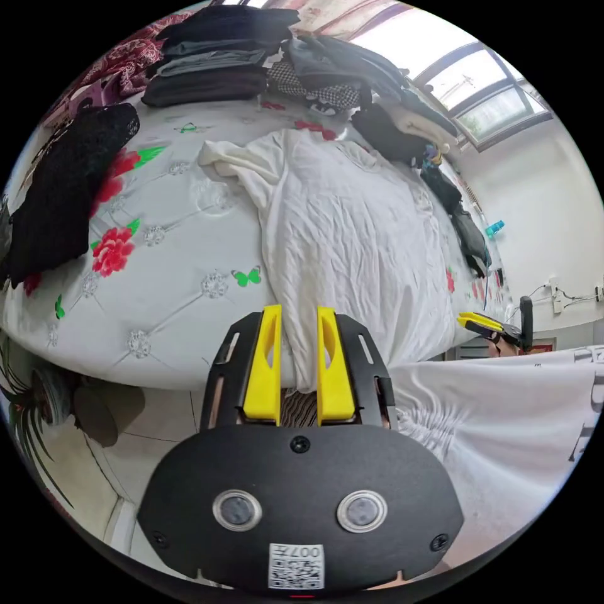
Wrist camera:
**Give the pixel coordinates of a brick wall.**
I can't see the brick wall here.

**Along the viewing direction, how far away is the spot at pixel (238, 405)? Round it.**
6 centimetres.

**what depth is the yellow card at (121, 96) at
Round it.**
I don't see any yellow card in this image.

